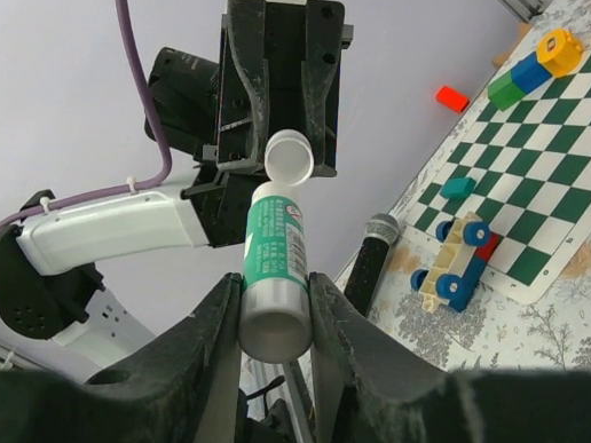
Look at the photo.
How far off is the small toy car seen at (456, 263) from whoever took this picture?
(A) 0.249m
(B) 1.133m
(C) 0.531m
-> C
How far does the camera sit from the glue stick seen at (274, 252)?
(A) 0.144m
(B) 0.021m
(C) 0.040m
(D) 0.076m
-> A
Pixel (385, 230) farther than pixel (588, 260) by?
(A) 0.283m
(B) 0.139m
(C) 0.198m
-> A
Looking at this photo, what's the depth of pixel (412, 264)?
(A) 0.345m
(B) 0.090m
(C) 0.176m
(D) 0.673m
-> D
